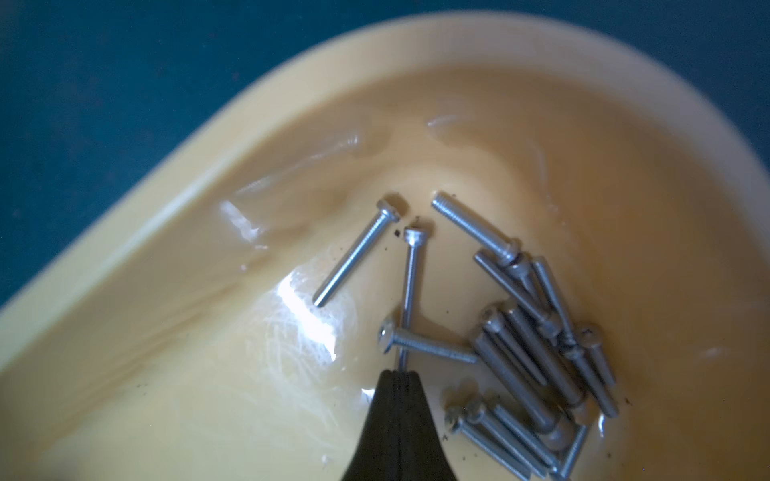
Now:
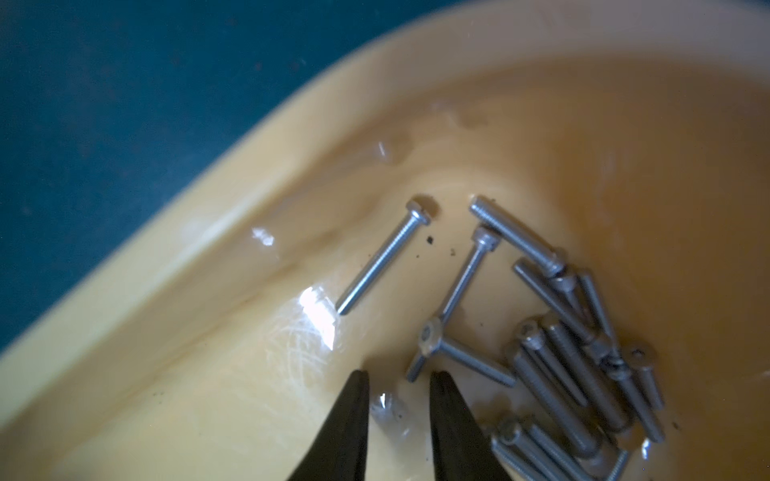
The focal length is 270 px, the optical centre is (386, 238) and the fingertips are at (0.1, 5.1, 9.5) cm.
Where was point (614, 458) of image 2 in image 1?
[573, 433]
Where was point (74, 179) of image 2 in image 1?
[62, 182]
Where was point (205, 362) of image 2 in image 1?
[185, 357]
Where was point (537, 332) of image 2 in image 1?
[497, 316]
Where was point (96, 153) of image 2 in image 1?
[83, 157]
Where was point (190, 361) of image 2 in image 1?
[171, 355]
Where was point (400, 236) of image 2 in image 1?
[372, 231]
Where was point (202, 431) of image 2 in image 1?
[183, 424]
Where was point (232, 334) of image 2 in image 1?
[213, 325]
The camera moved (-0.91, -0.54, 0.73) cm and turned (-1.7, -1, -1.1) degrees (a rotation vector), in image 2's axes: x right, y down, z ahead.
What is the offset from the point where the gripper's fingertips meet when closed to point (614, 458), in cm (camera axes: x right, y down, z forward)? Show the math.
In image 1: (573, 433)
Lens distortion: small
Corrected for the turn = (573, 433) rotated by (1.7, 1, 1.1) degrees = (572, 427)
Parallax in x = 572 − 614 = -42 px
Pixels from centre = 572 − 386 = 186 px
Depth = (focal length × move right − pixels from centre × move ahead) ÷ parallax = (270 × (-0.91) − 186 × 0.73) ÷ (-42) = (-245.7 − 135.78) ÷ (-42) = -381.48 ÷ (-42) = 9.1 cm
Right of the camera ≈ 7.7 cm
Down from the camera ≈ 7.0 cm
Offset = (right, down, depth) − fingertips = (7.7, 7.0, 9.1) − (0.1, 5.1, 9.5) = (7.6, 1.9, -0.4) cm
Would closing now pinch that exact spot? no
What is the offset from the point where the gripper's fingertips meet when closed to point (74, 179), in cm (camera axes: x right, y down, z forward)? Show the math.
In image 1: (62, 182)
Lens distortion: small
Corrected for the turn = (62, 182) rotated by (1.7, 1, 1.1) degrees = (72, 169)
Parallax in y = 169 − 179 = -10 px
Pixels from centre = 169 − 238 = -69 px
Depth = (focal length × move down − pixels from centre × move ahead) ÷ parallax = (270 × (-0.54) − (-69) × 0.73) ÷ (-10) = (-145.8 − (-50.37)) ÷ (-10) = -95.43 ÷ (-10) = 9.5 cm
Right of the camera ≈ -11.0 cm
Down from the camera ≈ -1.9 cm
Offset = (right, down, depth) − fingertips = (-11.0, -1.9, 9.5) − (0.1, 5.1, 9.5) = (-11.1, -7.0, 0.0) cm
Would closing now pinch that exact spot? no
